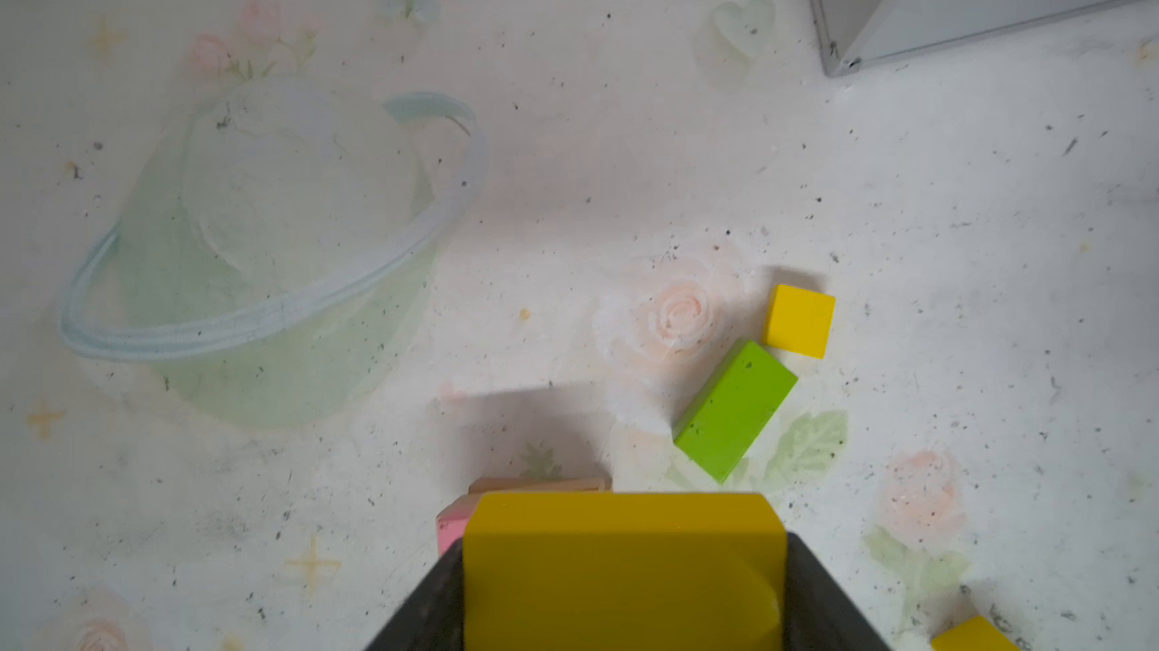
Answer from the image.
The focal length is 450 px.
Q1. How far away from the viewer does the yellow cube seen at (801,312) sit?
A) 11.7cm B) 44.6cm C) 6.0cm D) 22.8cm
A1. D

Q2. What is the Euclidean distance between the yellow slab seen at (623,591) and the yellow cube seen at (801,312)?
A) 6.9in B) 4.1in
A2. A

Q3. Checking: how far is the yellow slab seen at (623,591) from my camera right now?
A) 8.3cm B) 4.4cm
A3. A

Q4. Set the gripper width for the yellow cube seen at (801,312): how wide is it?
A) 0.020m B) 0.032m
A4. B

